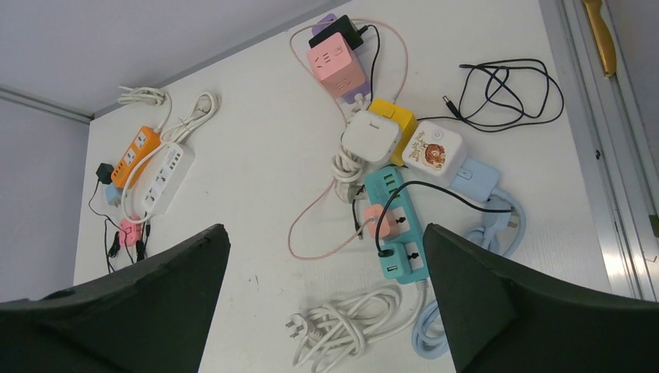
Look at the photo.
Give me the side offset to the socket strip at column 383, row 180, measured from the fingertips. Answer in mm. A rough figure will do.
right by 76 millimeters

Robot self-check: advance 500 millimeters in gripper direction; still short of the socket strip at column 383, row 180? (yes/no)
no

